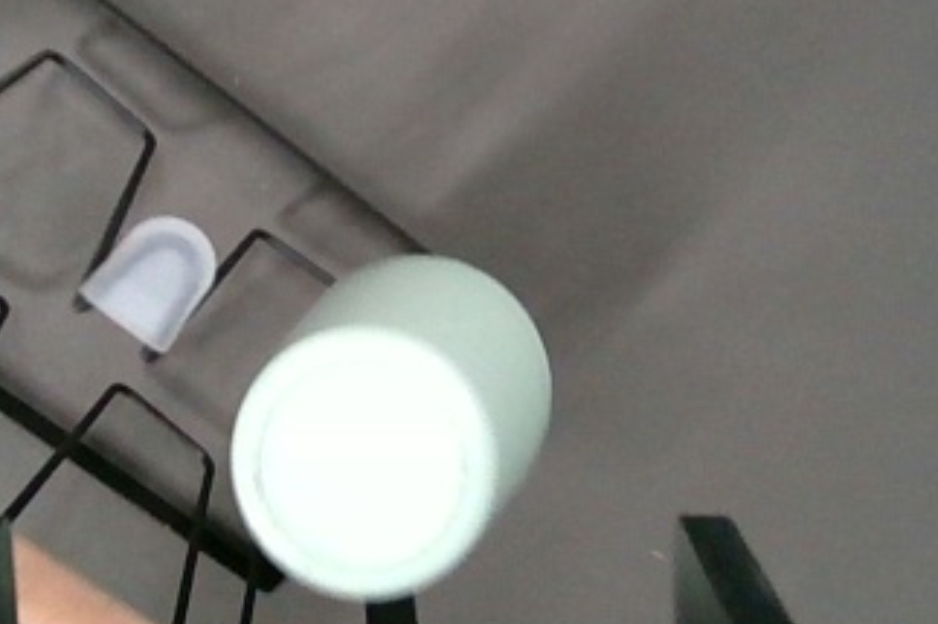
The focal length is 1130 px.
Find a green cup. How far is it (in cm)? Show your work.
Position in the image: (393, 425)
Endpoints: (282, 345), (500, 509)
Span in pixels = √((500 − 282)² + (509 − 345)²) = 273 px
Real span ≈ 5.7 cm
Distance from the camera = focal length × real span ÷ span in pixels = 1130 × 5.7 ÷ 273 = 23.6 cm
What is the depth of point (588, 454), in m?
0.41
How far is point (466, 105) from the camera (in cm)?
37.6
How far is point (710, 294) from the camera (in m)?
0.40
